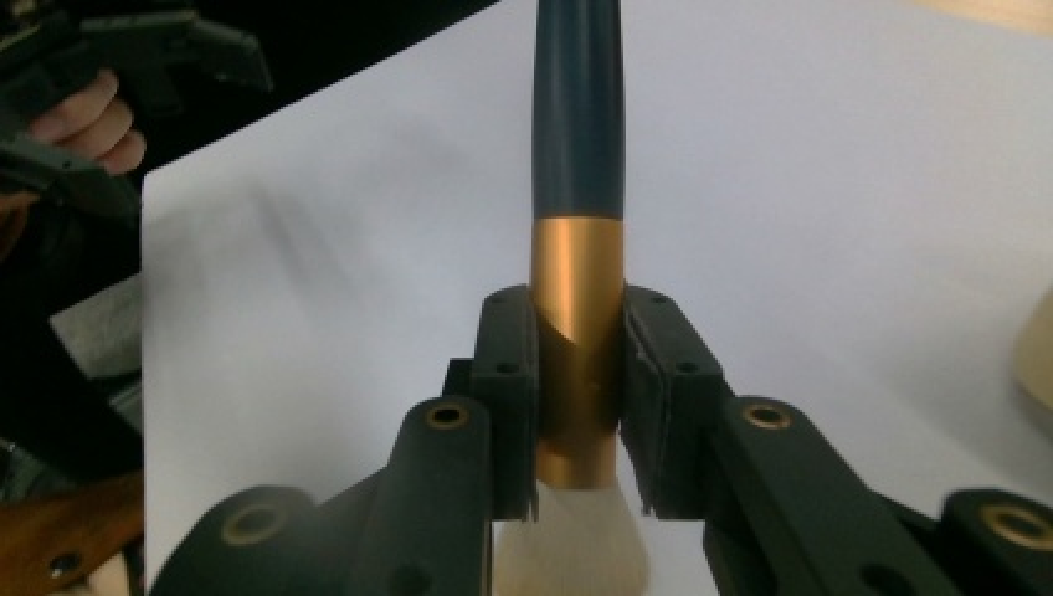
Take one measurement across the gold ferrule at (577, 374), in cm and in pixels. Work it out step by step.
Actual size ≈ 4.2 cm
Edge pixels: (577, 217), (577, 487)
Size in pixels = 487 - 217 = 270 px
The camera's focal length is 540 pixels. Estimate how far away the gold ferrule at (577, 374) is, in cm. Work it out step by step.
Depth = focal length * actual size / size in pixels = 540 * 4.2 / 270 = 8.4 cm
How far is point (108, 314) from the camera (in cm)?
119.6
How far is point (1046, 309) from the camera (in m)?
0.157
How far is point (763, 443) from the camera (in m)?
0.058
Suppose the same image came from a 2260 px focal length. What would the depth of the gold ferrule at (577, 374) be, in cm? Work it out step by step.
Depth = focal length * actual size / size in pixels = 2260 * 4.2 / 270 = 35.2 cm
